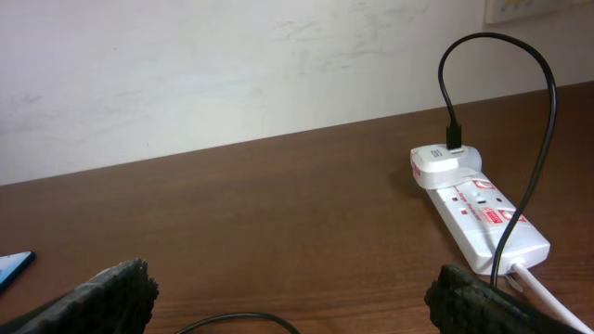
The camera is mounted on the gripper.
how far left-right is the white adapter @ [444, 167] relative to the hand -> 16.4 centimeters right
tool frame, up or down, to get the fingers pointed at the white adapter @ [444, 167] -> down
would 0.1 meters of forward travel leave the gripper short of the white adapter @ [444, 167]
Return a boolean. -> true
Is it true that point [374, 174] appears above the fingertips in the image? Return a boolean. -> true
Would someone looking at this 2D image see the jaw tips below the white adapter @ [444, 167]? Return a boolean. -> true
